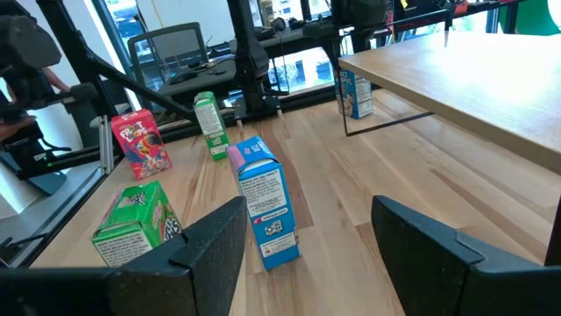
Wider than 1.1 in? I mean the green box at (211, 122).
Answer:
yes
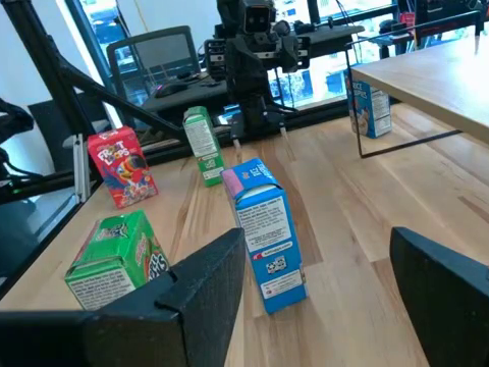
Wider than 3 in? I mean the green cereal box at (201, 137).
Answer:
no
